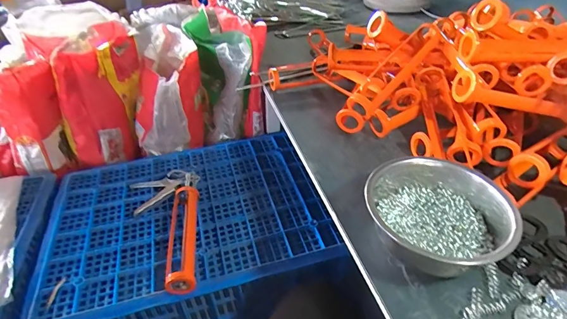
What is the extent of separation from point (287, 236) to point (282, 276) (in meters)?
0.09

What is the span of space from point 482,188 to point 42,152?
1.01 metres

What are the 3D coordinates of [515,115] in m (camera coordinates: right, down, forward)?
(0.464, -0.088, 0.708)

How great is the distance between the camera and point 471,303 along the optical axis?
1.382ft

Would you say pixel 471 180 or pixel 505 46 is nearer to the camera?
pixel 471 180

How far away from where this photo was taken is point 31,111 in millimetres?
888

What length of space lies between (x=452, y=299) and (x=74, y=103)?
0.94 m

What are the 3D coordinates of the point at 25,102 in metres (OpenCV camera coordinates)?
(-0.627, -0.138, 0.861)

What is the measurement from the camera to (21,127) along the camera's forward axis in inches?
36.00

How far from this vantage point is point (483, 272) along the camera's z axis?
45.6 centimetres

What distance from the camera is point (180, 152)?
101.9 cm

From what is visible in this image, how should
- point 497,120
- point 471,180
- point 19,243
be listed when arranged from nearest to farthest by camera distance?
point 471,180 → point 497,120 → point 19,243

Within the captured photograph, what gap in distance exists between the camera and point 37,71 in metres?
0.84

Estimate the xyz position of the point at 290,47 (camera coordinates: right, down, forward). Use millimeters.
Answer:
(25, -387, 1221)

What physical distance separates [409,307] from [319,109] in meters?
0.46

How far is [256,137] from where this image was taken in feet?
3.47

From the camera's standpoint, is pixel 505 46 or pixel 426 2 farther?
pixel 426 2

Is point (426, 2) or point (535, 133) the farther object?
point (426, 2)

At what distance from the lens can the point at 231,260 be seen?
0.72 metres

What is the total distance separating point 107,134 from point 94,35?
404mm

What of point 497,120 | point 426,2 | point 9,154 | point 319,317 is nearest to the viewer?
point 497,120

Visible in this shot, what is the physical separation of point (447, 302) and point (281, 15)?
114.2 centimetres

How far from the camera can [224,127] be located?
1095 mm
